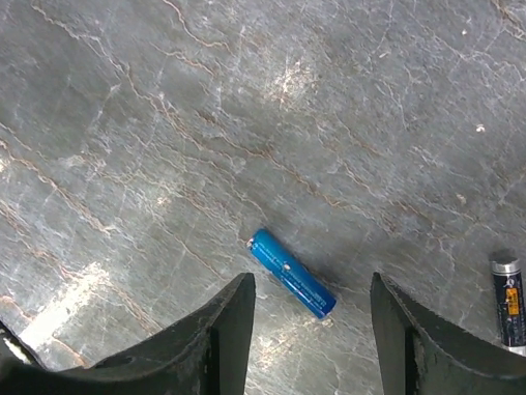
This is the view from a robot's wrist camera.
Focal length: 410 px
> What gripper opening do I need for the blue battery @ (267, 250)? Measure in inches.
About 0.4 inches
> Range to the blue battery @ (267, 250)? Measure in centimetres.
About 15.8 centimetres
